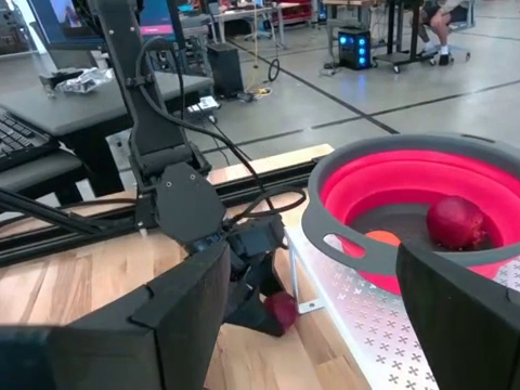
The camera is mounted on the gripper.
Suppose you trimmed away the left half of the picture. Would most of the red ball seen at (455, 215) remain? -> yes
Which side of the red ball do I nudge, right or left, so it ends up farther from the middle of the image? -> left
